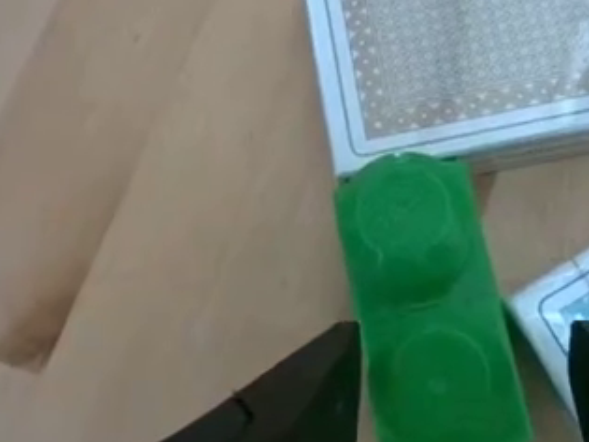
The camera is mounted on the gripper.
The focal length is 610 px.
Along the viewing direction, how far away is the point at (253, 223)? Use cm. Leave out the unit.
16.0
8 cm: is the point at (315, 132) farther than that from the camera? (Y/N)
Y
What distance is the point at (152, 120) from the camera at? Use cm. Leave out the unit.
17.6
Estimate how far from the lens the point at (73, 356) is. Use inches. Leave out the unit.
6.3
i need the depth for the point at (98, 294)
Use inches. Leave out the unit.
6.5
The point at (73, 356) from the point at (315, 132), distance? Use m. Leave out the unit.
0.083
